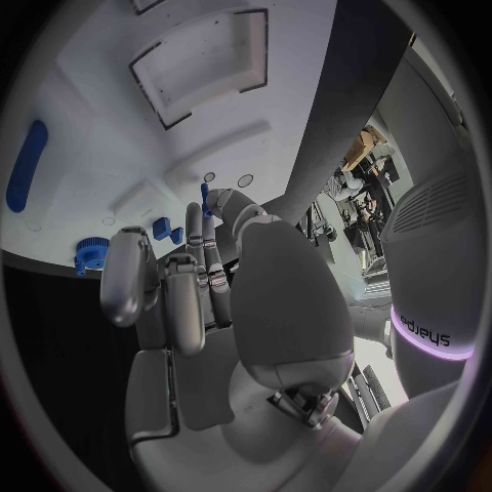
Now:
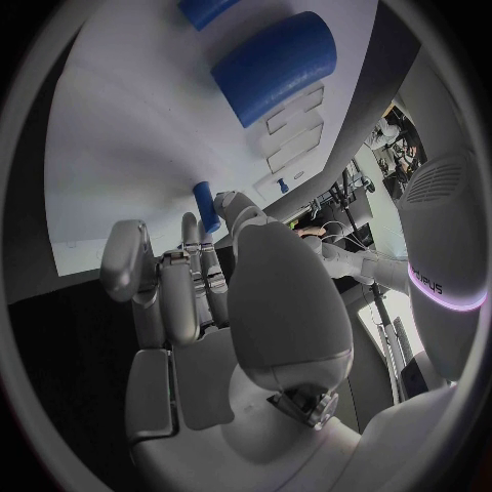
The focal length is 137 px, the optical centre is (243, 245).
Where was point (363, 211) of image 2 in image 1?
[325, 258]
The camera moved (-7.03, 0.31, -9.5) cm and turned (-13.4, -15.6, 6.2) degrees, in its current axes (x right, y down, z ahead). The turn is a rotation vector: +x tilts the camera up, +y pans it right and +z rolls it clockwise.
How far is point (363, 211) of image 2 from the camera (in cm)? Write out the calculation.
In image 1: (325, 258)
Lens distortion: too large to triangulate
Depth ~ 125.6 cm
